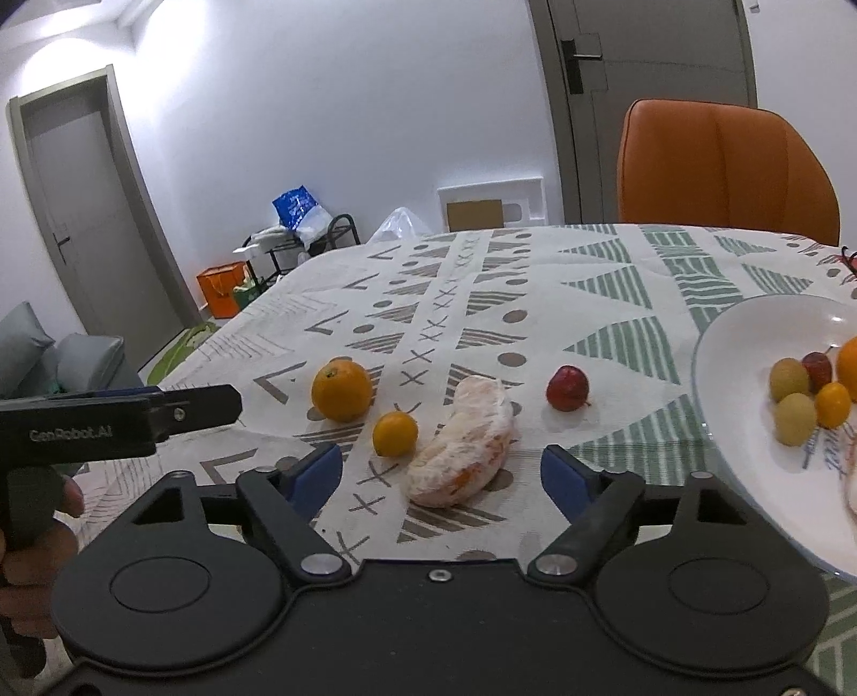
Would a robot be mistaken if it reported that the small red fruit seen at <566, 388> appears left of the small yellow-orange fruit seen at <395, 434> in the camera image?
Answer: Yes
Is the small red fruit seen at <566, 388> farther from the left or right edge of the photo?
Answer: Left
